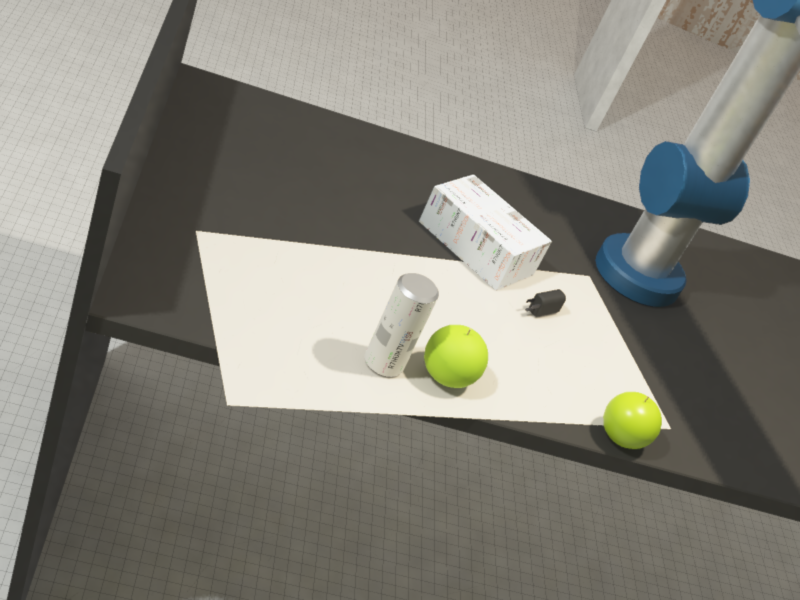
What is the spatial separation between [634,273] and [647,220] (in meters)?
0.084

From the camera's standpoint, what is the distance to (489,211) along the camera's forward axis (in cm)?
166.9

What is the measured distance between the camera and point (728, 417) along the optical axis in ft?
5.276

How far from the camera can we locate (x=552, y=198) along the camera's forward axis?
1.901 m

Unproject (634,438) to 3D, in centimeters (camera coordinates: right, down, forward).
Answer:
(29.6, 17.5, 144.1)

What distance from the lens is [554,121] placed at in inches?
145.84

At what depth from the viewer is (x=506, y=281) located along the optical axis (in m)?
1.647

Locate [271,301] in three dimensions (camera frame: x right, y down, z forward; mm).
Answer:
(-164, 2, 1458)

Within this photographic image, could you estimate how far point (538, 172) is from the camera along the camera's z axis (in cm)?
341.3

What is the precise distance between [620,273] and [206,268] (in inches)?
25.36

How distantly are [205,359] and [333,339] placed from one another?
167 mm

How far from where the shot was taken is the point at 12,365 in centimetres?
215.6

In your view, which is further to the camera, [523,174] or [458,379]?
[523,174]

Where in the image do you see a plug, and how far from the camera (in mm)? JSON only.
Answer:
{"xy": [546, 302], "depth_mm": 1610}

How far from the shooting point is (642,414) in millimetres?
1438

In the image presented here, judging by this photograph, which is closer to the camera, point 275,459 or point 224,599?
point 224,599

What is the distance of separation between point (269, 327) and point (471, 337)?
251 millimetres

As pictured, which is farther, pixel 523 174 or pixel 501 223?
pixel 523 174
